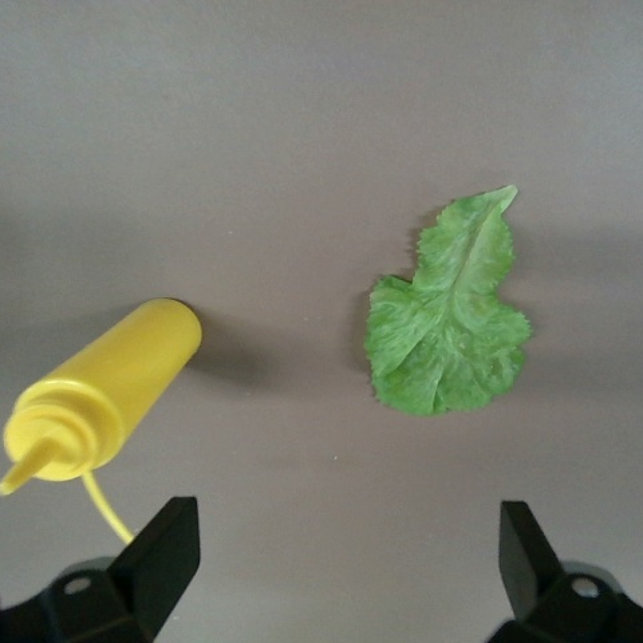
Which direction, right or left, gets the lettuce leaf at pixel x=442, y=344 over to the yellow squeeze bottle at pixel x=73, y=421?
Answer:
Left.
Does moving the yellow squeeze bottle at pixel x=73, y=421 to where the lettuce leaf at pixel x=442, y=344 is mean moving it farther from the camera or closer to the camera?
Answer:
Farther.
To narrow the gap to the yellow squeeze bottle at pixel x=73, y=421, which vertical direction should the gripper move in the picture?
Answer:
Up.
